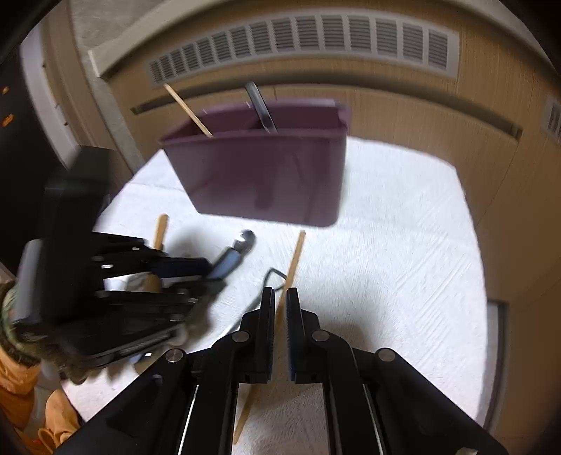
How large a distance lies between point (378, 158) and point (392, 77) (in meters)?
0.131

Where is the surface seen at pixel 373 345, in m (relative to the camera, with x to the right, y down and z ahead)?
(0.073, 0.084, 0.140)

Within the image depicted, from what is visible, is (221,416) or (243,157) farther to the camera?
(243,157)

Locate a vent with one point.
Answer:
(305, 42)

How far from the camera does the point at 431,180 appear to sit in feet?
0.783

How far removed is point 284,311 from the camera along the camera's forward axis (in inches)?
6.75

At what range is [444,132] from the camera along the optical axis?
0.762 feet

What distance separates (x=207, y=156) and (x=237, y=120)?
0.246 feet

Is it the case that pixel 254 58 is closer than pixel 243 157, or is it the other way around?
pixel 243 157

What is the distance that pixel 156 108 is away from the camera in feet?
1.333

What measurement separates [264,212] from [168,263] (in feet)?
0.357

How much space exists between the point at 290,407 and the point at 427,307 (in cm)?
13.8

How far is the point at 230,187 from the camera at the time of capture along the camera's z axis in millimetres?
205

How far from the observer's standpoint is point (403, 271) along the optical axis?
17.3 centimetres

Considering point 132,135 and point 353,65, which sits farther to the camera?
point 132,135

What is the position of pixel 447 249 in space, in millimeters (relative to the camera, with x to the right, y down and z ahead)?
(175, 13, 174)

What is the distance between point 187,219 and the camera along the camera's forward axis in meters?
0.256

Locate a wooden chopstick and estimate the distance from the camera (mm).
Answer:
[295,259], 200 mm

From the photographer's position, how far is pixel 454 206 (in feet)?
0.673
